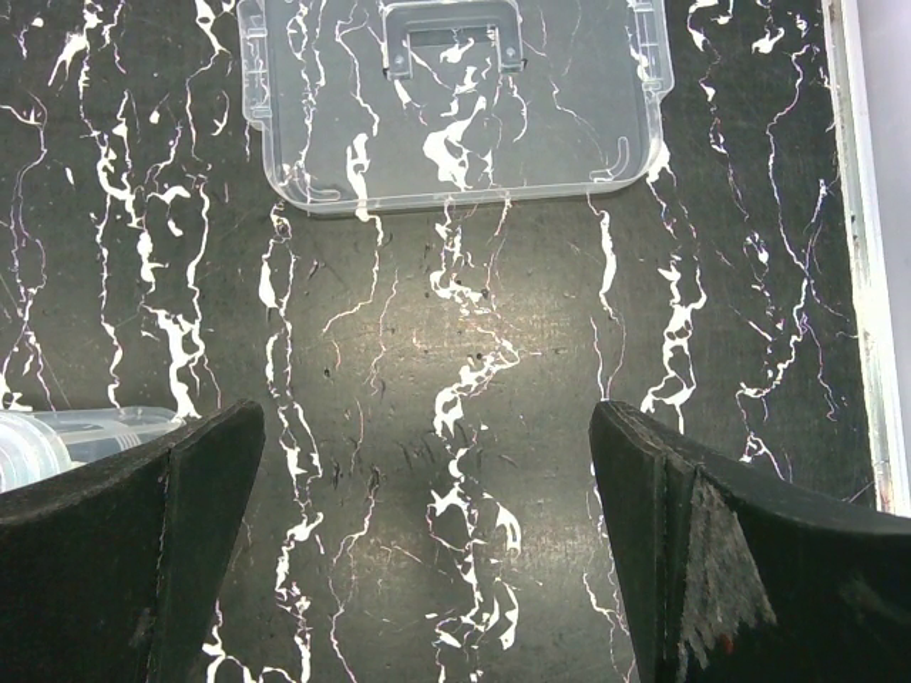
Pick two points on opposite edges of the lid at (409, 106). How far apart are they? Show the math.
Physical size ≈ 24.6 cm
Edges: (244, 106), (658, 106)
Apparent size = 658 − 244 = 414 px
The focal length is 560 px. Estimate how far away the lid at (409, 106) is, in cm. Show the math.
Depth = focal length × physical size / apparent size = 560 × 24.6 / 414 = 33.3 cm
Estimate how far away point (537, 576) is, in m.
0.32
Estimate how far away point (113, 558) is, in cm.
8.1
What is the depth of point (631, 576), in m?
0.12
